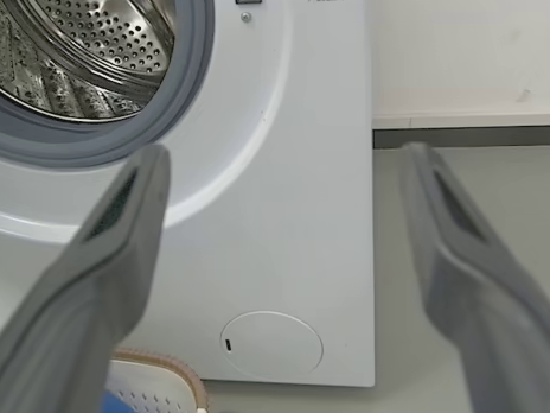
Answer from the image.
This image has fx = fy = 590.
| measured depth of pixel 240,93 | 51.1 cm |
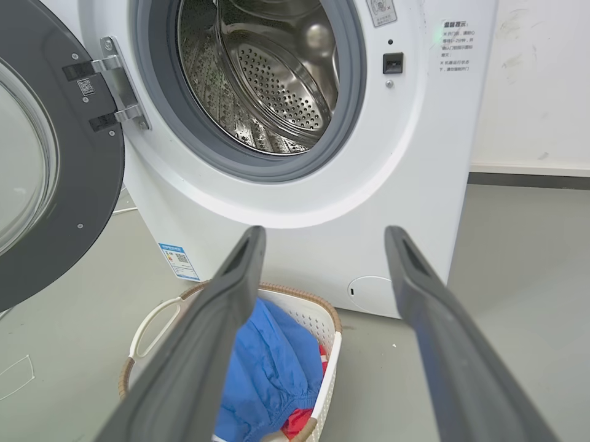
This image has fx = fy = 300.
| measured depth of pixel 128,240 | 102.4 cm |
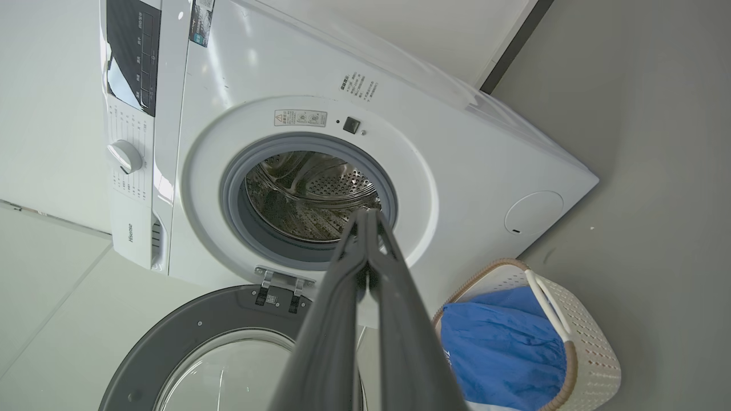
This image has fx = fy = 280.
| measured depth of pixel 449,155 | 45.8 cm |
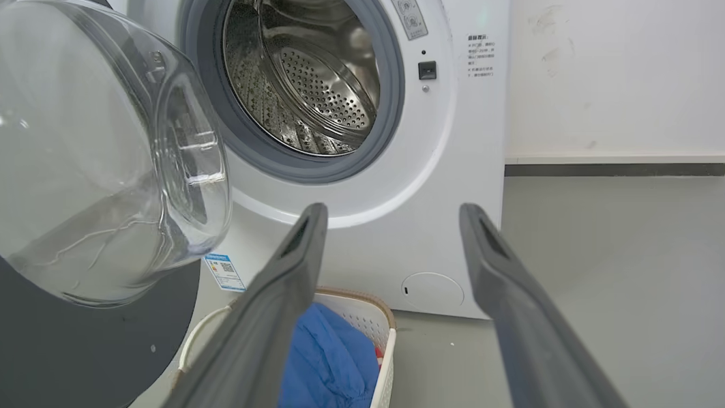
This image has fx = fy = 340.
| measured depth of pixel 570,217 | 85.0 cm |
